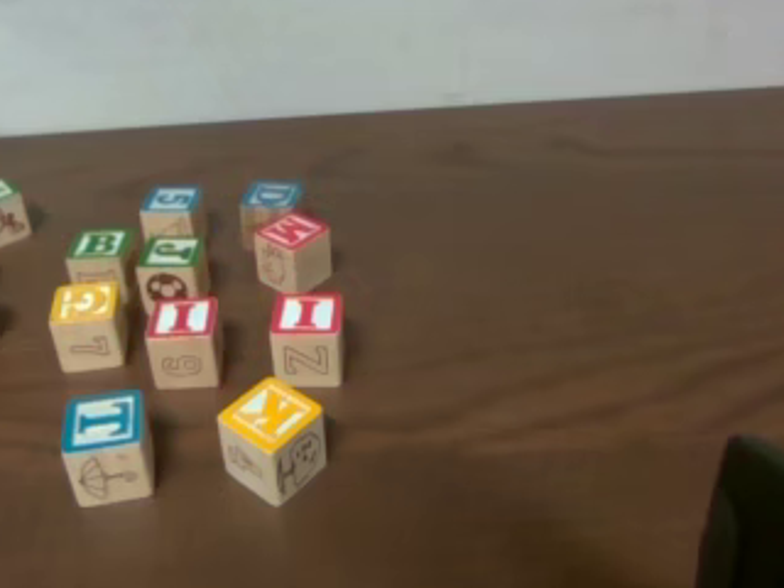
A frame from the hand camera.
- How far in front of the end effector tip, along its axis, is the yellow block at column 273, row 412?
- 17.8cm in the pointing direction.
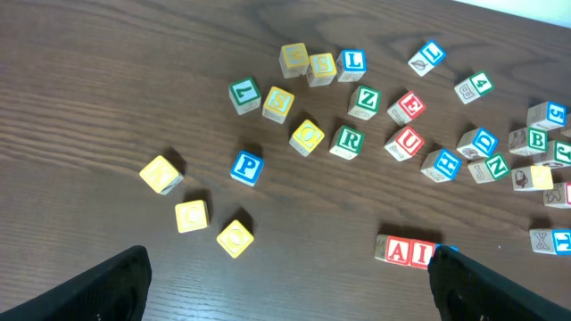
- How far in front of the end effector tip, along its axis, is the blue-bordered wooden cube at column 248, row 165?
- 22.1cm in the pointing direction.
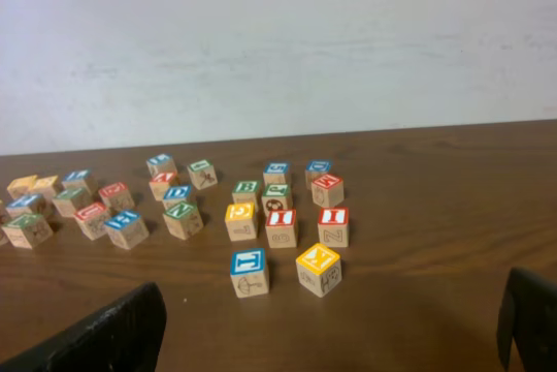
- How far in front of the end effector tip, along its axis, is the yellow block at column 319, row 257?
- 17.8cm in the pointing direction.
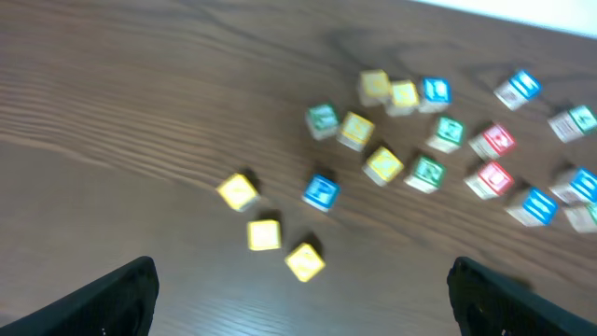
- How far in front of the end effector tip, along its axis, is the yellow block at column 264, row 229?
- 19.8cm in the pointing direction.
